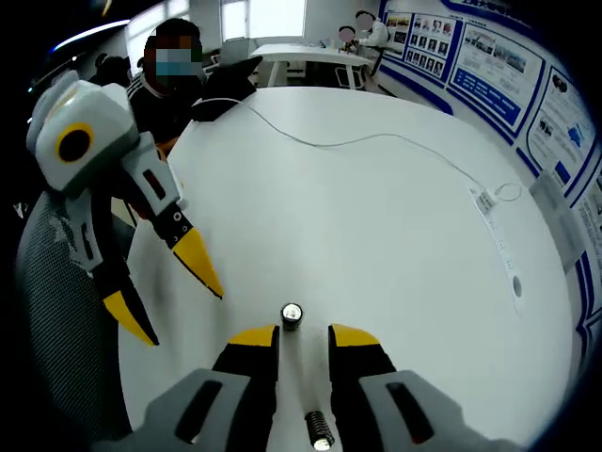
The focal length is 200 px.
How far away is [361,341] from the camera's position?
7.7 cm

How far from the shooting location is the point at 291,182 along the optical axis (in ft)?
0.863

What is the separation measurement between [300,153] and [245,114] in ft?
0.705

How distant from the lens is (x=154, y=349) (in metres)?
0.134

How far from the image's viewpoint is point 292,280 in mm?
191

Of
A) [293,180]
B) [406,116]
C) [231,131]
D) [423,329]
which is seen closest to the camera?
[423,329]

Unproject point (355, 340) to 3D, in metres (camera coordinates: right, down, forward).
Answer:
(0.023, 0.050, 0.079)

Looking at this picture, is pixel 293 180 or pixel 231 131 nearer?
pixel 293 180

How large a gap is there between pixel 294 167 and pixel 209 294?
0.676ft

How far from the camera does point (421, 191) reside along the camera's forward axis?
274 millimetres

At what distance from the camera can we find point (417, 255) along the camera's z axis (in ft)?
0.694

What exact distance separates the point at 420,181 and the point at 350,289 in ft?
0.761

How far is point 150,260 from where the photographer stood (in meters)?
0.188

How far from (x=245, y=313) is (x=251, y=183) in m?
0.170

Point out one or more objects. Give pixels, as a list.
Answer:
- bright window (264,17)

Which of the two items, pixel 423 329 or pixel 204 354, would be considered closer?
pixel 204 354

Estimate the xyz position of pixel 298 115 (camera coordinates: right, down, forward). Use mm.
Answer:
(-13, -256, 383)

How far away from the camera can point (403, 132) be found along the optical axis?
1.260ft
